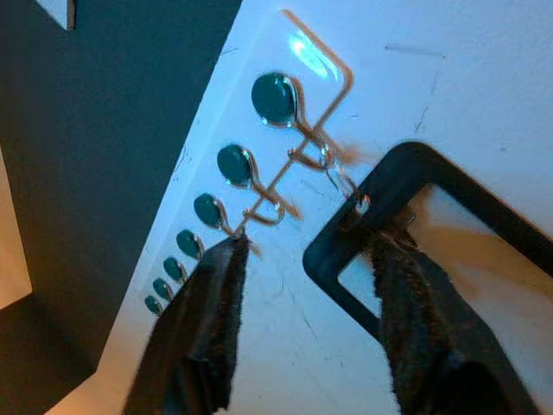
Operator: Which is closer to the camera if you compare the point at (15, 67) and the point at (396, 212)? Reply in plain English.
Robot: Pretty sure it's the point at (396, 212).
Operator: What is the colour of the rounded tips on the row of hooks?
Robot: The rounded tips of the hooks are dark green.
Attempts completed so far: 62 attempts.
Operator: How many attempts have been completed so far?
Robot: 62 attempts
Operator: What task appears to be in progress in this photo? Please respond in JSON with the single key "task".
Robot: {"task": "hanging an object on a hook or removing it from one"}
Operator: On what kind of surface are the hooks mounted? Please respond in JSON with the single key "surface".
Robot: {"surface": "white, lightly scuffed panel"}
